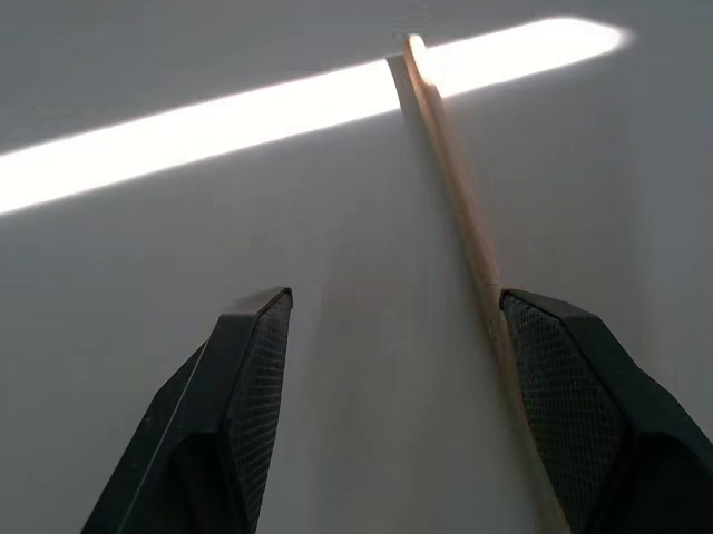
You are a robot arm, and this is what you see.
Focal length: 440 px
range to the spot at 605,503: 6.2 cm
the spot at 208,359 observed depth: 6.8 cm
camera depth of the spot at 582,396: 6.8 cm
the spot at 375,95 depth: 16.2 cm
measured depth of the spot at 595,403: 6.4 cm
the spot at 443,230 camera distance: 13.8 cm
